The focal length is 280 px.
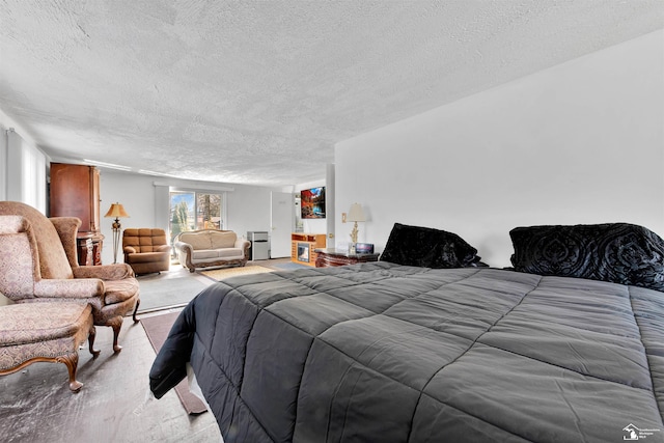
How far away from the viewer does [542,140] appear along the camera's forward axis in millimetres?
2215

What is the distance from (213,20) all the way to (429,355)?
1.94 metres

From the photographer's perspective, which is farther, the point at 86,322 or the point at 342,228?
the point at 342,228

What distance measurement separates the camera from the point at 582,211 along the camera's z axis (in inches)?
79.7

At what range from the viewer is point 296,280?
161cm

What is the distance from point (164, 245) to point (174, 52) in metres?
5.25

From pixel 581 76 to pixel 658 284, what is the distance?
1.50 metres

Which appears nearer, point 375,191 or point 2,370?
point 2,370

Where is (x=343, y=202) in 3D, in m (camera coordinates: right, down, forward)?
(0.17, -0.27, 4.07)

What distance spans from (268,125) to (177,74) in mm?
1232

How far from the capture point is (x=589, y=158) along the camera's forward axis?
79.0 inches

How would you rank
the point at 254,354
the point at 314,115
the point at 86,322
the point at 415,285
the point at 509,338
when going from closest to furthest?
the point at 509,338 → the point at 254,354 → the point at 415,285 → the point at 86,322 → the point at 314,115

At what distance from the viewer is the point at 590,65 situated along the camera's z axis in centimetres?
200

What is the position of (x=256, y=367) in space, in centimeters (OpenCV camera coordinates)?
(-27, 53, 103)

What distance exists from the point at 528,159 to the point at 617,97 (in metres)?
0.61

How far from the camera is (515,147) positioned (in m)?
2.37

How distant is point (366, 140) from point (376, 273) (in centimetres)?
228

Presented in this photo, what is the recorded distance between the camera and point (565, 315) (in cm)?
103

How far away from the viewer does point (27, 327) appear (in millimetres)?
1672

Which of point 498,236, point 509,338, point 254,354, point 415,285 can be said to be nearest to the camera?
point 509,338

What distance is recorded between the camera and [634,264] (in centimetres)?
153

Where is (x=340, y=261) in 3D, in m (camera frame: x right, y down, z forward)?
(0.10, 0.47, 3.28)

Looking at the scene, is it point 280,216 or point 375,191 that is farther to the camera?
point 280,216
